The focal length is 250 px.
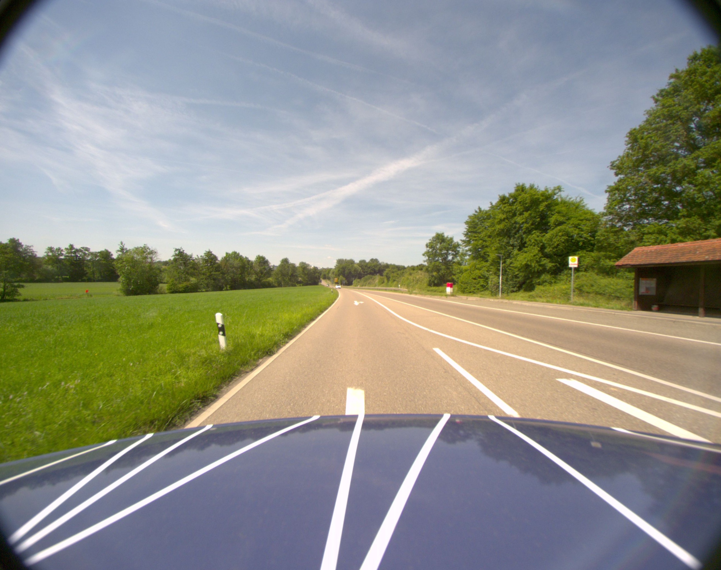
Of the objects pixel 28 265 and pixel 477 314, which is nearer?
pixel 477 314

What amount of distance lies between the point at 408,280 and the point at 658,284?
3787 cm

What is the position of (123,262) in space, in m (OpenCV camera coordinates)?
(-59.33, -6.33, 63.12)

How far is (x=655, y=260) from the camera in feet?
36.9

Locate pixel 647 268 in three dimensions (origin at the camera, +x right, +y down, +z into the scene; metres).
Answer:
(12.75, -0.85, 11.28)

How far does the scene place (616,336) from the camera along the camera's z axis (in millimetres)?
7292

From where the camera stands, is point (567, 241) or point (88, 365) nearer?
point (88, 365)

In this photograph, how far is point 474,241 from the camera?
31.2 metres

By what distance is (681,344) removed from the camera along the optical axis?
6.32 meters

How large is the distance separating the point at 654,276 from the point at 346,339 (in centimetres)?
1588

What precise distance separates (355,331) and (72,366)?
6.79 meters

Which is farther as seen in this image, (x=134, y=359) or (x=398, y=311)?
(x=398, y=311)

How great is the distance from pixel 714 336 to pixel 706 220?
34.1ft

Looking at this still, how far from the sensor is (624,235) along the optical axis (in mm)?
14557

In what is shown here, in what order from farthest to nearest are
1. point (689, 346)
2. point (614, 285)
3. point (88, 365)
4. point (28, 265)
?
point (28, 265) → point (614, 285) → point (689, 346) → point (88, 365)

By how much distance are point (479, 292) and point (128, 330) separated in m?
30.2

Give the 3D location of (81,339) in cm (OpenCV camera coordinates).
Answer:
(-837, 153, 755)

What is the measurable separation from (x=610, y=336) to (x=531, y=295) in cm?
1583

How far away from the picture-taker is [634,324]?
30.6 ft

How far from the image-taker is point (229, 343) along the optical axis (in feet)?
20.9

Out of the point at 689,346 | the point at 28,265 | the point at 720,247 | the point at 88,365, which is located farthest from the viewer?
the point at 28,265

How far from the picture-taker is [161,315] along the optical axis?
13667 mm

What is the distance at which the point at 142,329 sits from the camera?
27.7ft
